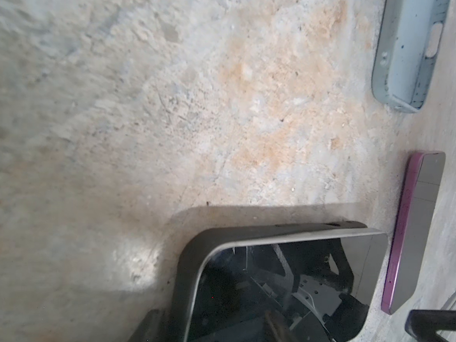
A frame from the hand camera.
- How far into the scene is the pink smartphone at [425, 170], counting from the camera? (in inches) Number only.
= 9.1
